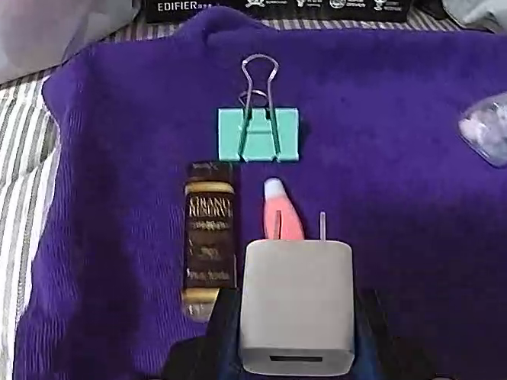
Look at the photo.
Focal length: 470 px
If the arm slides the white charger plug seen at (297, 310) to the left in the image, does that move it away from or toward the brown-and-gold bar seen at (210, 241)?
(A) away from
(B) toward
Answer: B
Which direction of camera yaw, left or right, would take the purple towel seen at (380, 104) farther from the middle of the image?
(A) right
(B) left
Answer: B
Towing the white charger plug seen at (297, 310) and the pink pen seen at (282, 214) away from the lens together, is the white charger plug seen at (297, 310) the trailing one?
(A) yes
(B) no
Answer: A
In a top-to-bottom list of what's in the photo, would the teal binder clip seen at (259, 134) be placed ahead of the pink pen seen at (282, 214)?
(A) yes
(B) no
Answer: A
